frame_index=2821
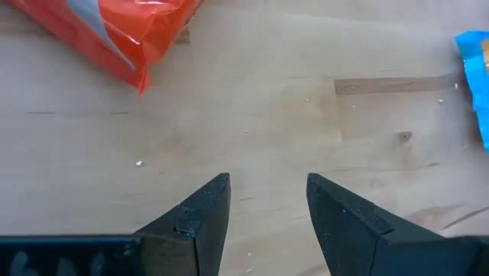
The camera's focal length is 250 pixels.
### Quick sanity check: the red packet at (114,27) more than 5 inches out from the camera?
nope

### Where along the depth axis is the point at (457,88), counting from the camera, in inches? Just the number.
9.1

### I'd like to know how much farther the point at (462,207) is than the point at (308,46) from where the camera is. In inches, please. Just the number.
2.3

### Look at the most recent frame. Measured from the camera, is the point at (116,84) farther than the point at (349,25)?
nope

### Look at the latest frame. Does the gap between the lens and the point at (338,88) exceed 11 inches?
nope

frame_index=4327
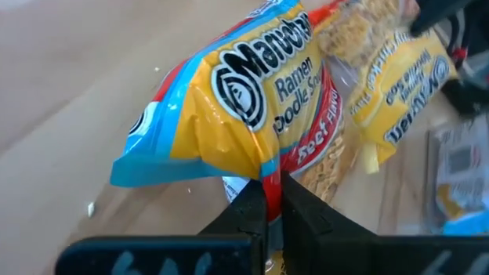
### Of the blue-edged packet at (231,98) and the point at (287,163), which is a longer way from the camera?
point at (287,163)

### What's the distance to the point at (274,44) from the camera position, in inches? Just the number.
4.1

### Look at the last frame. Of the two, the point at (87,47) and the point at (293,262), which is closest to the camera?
point at (293,262)

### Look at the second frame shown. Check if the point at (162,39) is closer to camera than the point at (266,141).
nope

